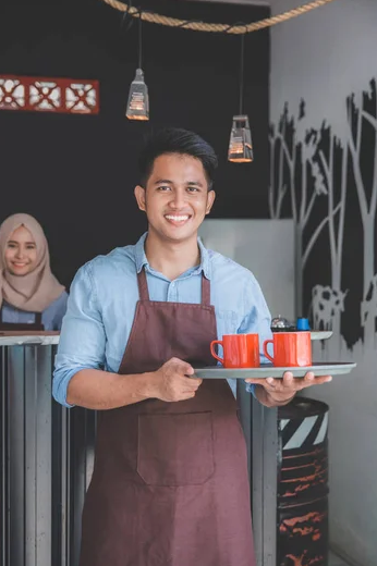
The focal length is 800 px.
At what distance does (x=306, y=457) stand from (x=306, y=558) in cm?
39

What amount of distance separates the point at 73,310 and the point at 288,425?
145 centimetres

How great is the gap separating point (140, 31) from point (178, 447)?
438 centimetres

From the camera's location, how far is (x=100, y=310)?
75.4 inches

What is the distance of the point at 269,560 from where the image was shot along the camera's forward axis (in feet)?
8.94

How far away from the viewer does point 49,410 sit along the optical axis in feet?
9.03

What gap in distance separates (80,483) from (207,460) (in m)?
1.05

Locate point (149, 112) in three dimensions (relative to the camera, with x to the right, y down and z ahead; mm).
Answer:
(-278, -1224, 5749)

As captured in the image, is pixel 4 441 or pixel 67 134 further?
pixel 67 134

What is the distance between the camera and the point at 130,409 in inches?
73.6

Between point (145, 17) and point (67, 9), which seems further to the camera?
point (67, 9)

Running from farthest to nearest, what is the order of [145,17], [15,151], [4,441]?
[15,151] > [145,17] > [4,441]

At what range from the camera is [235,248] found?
527cm

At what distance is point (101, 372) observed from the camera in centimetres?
181

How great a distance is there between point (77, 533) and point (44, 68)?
12.2 feet

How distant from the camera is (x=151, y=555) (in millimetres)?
1852

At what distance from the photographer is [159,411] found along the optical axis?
1.87m

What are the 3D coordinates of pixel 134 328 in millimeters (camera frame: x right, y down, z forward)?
(-129, 108, 1900)

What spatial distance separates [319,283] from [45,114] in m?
2.24

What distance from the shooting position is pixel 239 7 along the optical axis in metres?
5.87

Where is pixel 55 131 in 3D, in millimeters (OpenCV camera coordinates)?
(-934, -1064, 5602)

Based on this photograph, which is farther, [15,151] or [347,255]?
[15,151]

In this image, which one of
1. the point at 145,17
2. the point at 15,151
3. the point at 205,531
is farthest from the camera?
the point at 15,151
